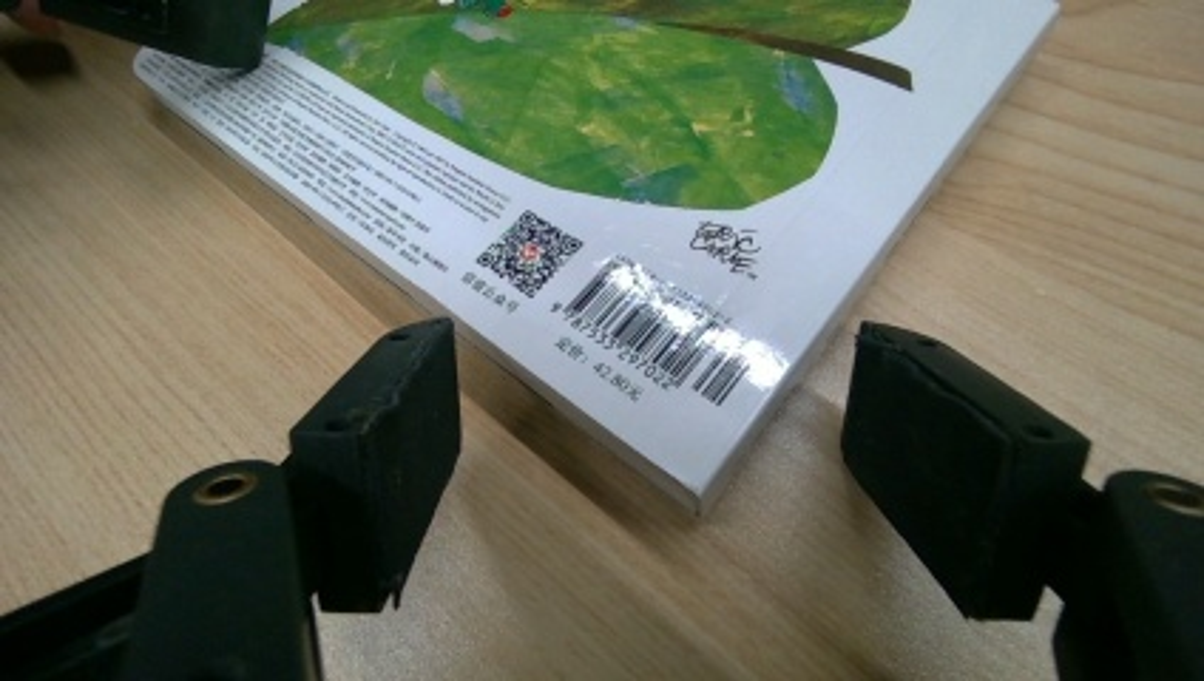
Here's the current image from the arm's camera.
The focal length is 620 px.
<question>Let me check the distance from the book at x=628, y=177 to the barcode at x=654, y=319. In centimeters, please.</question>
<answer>2.8 cm</answer>
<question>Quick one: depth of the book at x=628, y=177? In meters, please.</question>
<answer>0.105 m</answer>
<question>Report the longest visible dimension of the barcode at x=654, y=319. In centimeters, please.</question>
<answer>2.7 cm</answer>
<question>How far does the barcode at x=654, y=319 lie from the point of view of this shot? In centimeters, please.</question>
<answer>9.2 cm</answer>
